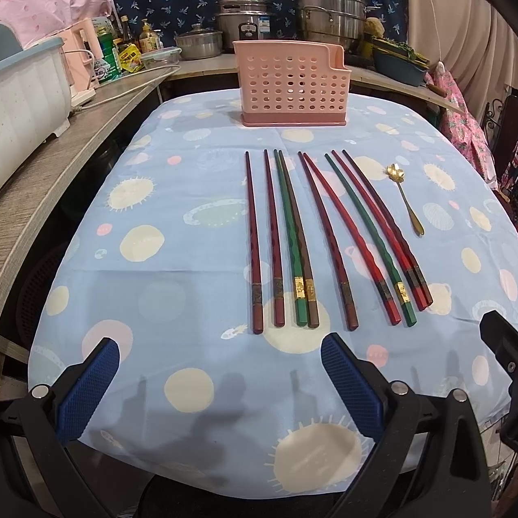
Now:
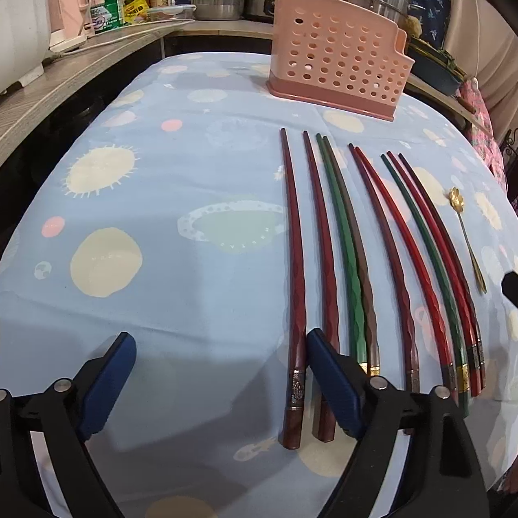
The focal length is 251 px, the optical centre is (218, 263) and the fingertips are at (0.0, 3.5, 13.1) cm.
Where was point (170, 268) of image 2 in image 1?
[180, 240]
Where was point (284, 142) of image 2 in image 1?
[247, 161]
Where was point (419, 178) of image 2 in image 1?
[357, 164]
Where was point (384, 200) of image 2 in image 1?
[321, 185]
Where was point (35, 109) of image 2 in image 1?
[80, 155]
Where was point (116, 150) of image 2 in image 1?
[139, 180]
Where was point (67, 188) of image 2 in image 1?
[110, 207]
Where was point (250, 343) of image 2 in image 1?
[226, 271]
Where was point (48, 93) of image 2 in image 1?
[86, 143]
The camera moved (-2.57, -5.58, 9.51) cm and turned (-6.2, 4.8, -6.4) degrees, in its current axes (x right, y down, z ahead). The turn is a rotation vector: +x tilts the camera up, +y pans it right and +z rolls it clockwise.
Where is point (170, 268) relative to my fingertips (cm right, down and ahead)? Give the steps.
In image 1: (180, 240)
Lens distortion: small
With the camera's turn undone = (180, 240) rotated by (6.2, -4.8, 6.4) degrees = (162, 206)
Parallax in y = 206 - 268 = -62 px
Pixels from centre = 206 - 263 = -57 px
Depth = (focal length * move down - pixels from centre * move ahead) / parallax = (251 * (-5.58) - (-57) * 9.51) / (-62) = (-1400.58 - (-542.07)) / (-62) = -858.51 / (-62) = 13.8 cm
Right of the camera = (x - centre x) * depth / focal length = (170 - 218) * 13.8 / 251 = -2.6 cm
Down from the camera = (y - centre y) * depth / focal length = (268 - 263) * 13.8 / 251 = 0.3 cm
Offset = (right, down, depth) - fingertips = (-2.6, 0.3, 13.8) - (0.0, 3.5, 13.1) = (-2.6, -3.2, 0.7) cm
If I closed now, would that point be between the fingertips? no
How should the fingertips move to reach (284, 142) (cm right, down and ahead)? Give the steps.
In image 1: (247, 161)
Lens distortion: large, but it has little effect on this depth
With the camera's turn undone = (247, 161) rotated by (6.2, -4.8, 6.4) degrees = (240, 132)
Parallax in x = 240 - 284 = -44 px
Pixels from centre = 240 - 218 = 22 px
Depth = (focal length * move right - pixels from centre * move ahead) / parallax = (251 * (-2.57) - 22 * 9.51) / (-44) = (-645.07 - 209.22) / (-44) = -854.29 / (-44) = 19.4 cm
Right of the camera ~ 5.7 cm
Down from the camera ~ -10.5 cm
Offset = (right, down, depth) - fingertips = (5.7, -10.5, 19.4) - (0.0, 3.5, 13.1) = (5.7, -14.0, 6.3) cm
If I closed now, would that point be between the fingertips? no
